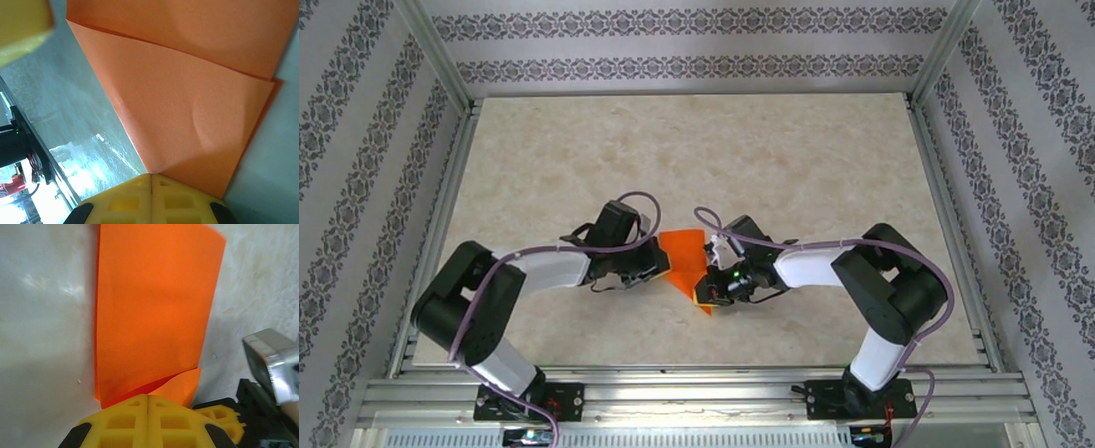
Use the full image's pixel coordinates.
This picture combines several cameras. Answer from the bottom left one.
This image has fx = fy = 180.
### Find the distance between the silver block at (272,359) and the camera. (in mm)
114 millimeters

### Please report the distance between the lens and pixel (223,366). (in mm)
208 millimeters

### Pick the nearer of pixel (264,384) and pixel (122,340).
pixel (122,340)

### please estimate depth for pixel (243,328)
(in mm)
218 millimeters

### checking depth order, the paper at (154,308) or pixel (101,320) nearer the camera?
pixel (101,320)

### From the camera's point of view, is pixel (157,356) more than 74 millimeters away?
yes

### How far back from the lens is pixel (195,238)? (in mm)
117 millimeters

